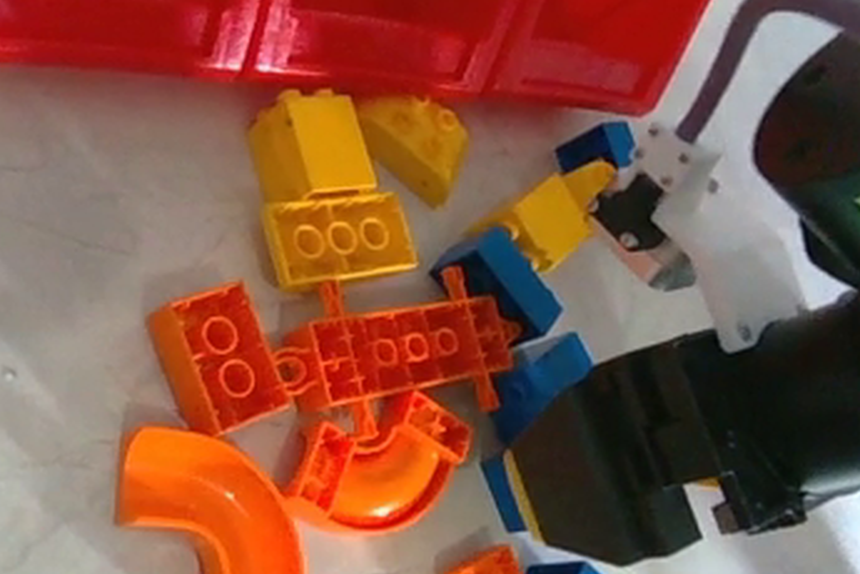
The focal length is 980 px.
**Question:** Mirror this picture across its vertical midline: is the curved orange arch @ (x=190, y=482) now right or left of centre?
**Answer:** right

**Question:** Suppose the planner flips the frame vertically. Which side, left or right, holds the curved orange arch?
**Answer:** left

